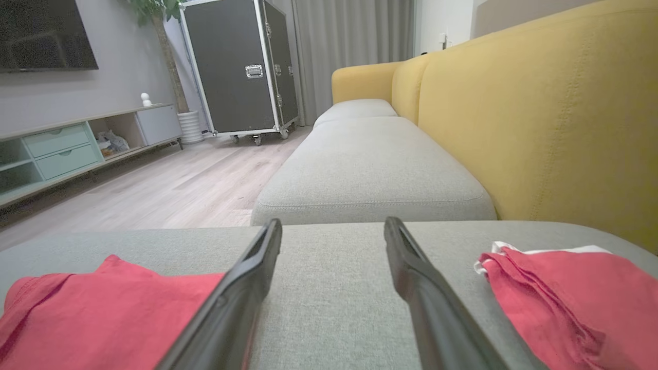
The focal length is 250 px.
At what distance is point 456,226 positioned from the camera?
373mm

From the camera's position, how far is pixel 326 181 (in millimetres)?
606

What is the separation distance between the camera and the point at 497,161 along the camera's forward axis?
0.559 meters

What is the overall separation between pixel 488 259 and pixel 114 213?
1815 millimetres

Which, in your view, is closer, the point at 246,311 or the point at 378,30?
the point at 246,311

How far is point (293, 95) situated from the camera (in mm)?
3092

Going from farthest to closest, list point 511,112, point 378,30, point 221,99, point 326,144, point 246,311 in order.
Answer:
point 378,30, point 221,99, point 326,144, point 511,112, point 246,311

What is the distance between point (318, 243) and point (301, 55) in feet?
11.341

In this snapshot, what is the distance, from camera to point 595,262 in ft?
0.738

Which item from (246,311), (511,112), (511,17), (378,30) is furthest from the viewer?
(378,30)

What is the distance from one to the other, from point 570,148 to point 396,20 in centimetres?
328.7

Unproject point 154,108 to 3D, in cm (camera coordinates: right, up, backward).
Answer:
(-167.7, 93.6, -239.1)

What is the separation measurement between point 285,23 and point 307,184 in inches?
119.04

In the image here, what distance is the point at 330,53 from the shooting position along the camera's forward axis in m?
3.138

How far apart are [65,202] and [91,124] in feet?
2.615

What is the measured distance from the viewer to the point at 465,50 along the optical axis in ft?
2.673

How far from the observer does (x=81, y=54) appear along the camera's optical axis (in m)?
1.960

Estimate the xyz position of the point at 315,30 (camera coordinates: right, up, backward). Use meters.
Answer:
(-0.172, 2.136, -3.045)

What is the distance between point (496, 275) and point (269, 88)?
2535 millimetres

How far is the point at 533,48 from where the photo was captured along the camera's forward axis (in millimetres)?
454

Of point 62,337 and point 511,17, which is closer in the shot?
point 62,337

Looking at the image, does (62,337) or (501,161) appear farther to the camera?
(501,161)

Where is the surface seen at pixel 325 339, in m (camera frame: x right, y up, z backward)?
(-0.003, -0.111, -0.207)
